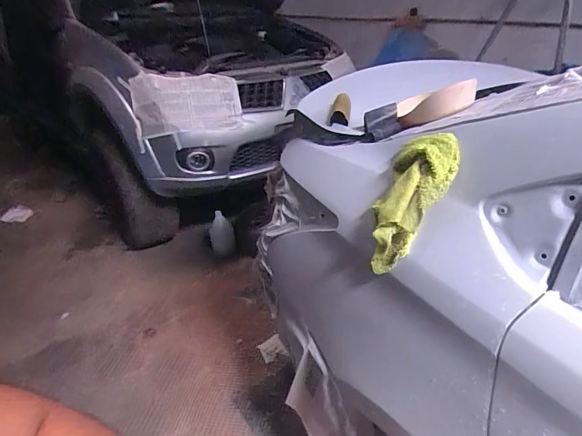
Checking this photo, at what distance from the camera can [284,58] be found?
1.788 metres

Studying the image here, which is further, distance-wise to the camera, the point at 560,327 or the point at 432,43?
the point at 432,43

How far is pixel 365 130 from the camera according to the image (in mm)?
918

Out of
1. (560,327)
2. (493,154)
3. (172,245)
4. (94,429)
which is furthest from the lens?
(172,245)

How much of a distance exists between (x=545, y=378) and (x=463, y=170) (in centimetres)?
34.5

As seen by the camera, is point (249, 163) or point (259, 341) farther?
point (249, 163)

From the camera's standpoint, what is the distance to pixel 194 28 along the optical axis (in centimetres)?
158.7

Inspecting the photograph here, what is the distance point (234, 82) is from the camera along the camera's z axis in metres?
1.720

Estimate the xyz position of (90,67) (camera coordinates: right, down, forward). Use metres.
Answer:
(-0.792, -0.598, 1.629)

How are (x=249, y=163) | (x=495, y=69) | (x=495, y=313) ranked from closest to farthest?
(x=495, y=313)
(x=495, y=69)
(x=249, y=163)

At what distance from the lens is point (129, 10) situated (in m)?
1.659

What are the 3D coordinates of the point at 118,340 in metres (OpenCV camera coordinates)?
(-0.770, 0.553, 1.831)

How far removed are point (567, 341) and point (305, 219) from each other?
620 mm

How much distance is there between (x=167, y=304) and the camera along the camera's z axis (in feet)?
6.440

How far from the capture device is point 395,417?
72.8 cm

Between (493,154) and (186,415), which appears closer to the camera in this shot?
(493,154)

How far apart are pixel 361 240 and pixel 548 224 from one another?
0.346m

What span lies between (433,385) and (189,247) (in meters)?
1.782

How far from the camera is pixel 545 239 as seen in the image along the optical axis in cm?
53.1

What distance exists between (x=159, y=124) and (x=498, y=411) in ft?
5.156

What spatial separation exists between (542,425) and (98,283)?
2.040 metres

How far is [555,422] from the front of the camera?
487mm

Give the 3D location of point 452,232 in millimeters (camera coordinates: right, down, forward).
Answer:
(279, 25, 645)
